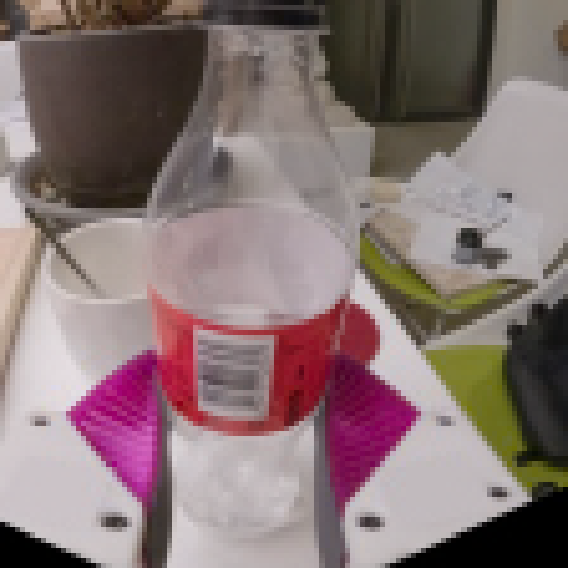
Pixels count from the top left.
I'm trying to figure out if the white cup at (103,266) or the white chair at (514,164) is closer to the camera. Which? The white cup
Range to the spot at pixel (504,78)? 317.9 cm
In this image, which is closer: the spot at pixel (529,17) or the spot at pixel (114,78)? The spot at pixel (114,78)
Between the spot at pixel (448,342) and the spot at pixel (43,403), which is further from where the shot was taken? The spot at pixel (448,342)
